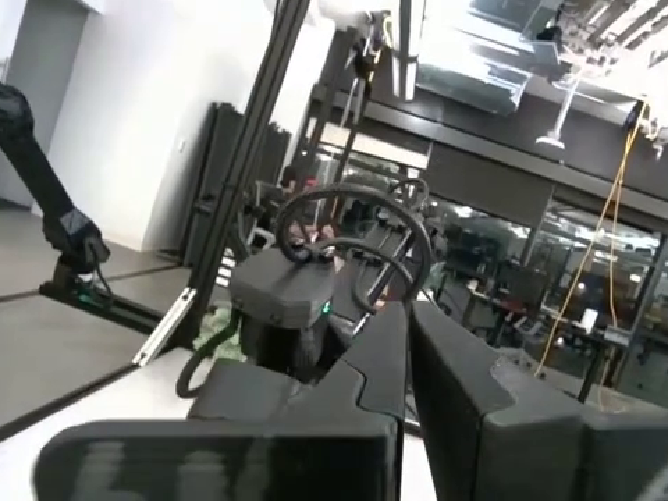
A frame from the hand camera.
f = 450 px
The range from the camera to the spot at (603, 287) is 13ft.
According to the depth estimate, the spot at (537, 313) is 12ft from the camera.
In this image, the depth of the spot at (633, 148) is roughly 12ft.
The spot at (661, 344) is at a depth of 13ft.
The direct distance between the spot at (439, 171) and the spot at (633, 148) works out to 6ft.
